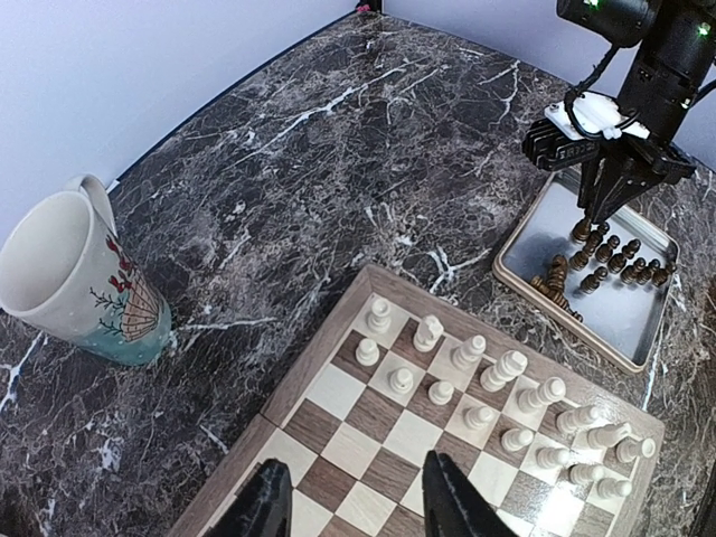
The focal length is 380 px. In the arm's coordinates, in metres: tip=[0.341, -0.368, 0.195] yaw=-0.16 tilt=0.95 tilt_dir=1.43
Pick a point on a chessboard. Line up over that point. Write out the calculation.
Chessboard: pixel (354, 439)
Going straight down, the gripper lands at: (364, 474)
Offset right in the image ≈ -0.007 m
Offset up in the image ≈ 0.024 m
Image right, in the arm's axes = (cos(yaw), sin(yaw)) = (cos(-0.16), sin(-0.16)) = (0.987, -0.159)
Image up, in the arm's axes = (-sin(yaw), cos(yaw)) = (0.159, 0.987)
Move = offset right * image right + offset up * image up = -0.007 * (0.987, -0.159) + 0.024 * (0.159, 0.987) = (-0.003, 0.025) m
Goal = tip + move = (0.341, -0.368) + (-0.003, 0.025) = (0.338, -0.343) m
Length of the move = sqrt((-0.003)^2 + 0.025^2) = 0.025 m
Already lined up (within 0.02 m)? 0.025 >= 0.02, so no
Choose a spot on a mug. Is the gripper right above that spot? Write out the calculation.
Mug: pixel (71, 282)
Going straight down, the gripper lands at: (364, 474)
Offset right in the image ≈ -0.162 m
Offset up in the image ≈ 0.085 m
Image right, in the arm's axes = (cos(yaw), sin(yaw)) = (cos(-0.16), sin(-0.16)) = (0.987, -0.159)
Image up, in the arm's axes = (-sin(yaw), cos(yaw)) = (0.159, 0.987)
Move = offset right * image right + offset up * image up = -0.162 * (0.987, -0.159) + 0.085 * (0.159, 0.987) = (-0.146, 0.110) m
Goal = tip + move = (0.341, -0.368) + (-0.146, 0.110) = (0.195, -0.258) m
Length of the move = sqrt((-0.146)^2 + 0.110^2) = 0.183 m
Lined up (within 0.02 m)? 0.183 >= 0.02, so no
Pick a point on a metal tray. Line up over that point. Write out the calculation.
Metal tray: pixel (622, 313)
Going straight down, the gripper lands at: (364, 474)
Offset right in the image ≈ 0.242 m
Offset up in the image ≈ 0.109 m
Image right, in the arm's axes = (cos(yaw), sin(yaw)) = (cos(-0.16), sin(-0.16)) = (0.987, -0.159)
Image up, in the arm's axes = (-sin(yaw), cos(yaw)) = (0.159, 0.987)
Move = offset right * image right + offset up * image up = 0.242 * (0.987, -0.159) + 0.109 * (0.159, 0.987) = (0.256, 0.069) m
Goal = tip + move = (0.341, -0.368) + (0.256, 0.069) = (0.597, -0.299) m
Length of the move = sqrt(0.256^2 + 0.069^2) = 0.265 m
Already lined up (within 0.02 m)? 0.265 >= 0.02, so no
